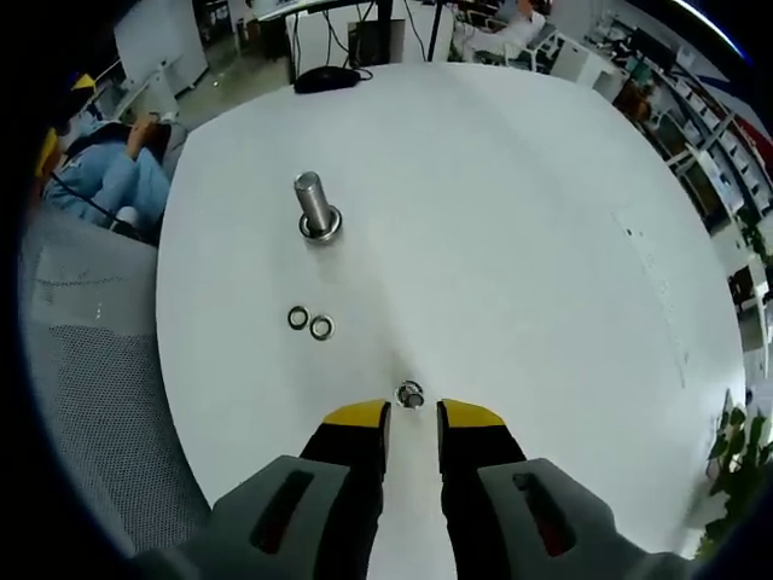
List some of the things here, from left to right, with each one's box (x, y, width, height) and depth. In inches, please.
1. black computer mouse: [293, 65, 68, 29], 11.5 in
2. silver metal bolt: [293, 172, 49, 71], 7.4 in
3. small metal ring: [298, 205, 44, 39], 7.9 in
4. small metal ring: [309, 315, 26, 26], 7.3 in

